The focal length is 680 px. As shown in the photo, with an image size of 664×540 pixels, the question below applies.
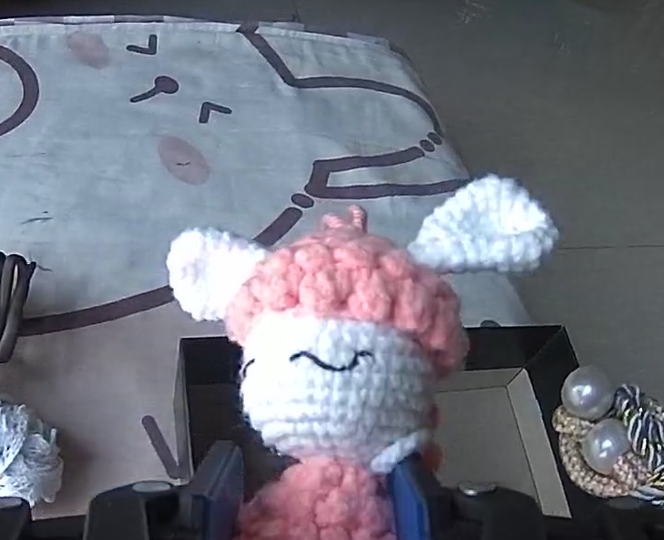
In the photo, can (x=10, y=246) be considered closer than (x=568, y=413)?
No

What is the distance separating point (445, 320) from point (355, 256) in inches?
0.90

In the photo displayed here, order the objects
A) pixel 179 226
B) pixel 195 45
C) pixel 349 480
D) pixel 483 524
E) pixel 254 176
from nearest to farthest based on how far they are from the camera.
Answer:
1. pixel 483 524
2. pixel 349 480
3. pixel 179 226
4. pixel 254 176
5. pixel 195 45

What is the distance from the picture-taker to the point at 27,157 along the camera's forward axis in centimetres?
41.5

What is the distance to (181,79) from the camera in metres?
0.489

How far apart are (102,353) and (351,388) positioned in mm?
253

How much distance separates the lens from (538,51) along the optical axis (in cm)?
97.6

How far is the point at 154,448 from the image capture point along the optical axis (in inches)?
12.73

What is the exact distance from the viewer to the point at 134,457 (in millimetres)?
318

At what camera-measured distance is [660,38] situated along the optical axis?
114.7cm

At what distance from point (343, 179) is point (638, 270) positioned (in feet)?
1.502

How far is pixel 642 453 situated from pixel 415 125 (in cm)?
36.8

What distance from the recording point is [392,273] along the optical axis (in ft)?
0.454

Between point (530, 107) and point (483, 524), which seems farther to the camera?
point (530, 107)

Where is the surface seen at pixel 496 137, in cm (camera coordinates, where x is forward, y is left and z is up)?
(82.1, -20.5, 16.6)

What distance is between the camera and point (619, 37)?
1086 millimetres

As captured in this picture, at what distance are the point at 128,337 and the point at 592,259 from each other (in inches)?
22.02

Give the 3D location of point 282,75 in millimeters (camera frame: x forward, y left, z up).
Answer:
(517, 38, 153)

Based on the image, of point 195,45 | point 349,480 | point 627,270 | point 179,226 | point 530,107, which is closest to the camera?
point 349,480

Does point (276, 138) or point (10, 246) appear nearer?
point (10, 246)

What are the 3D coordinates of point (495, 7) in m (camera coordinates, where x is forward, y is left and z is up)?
(1.024, -0.265, 0.426)

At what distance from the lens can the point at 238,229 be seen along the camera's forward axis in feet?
1.373

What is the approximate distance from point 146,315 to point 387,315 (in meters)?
0.258
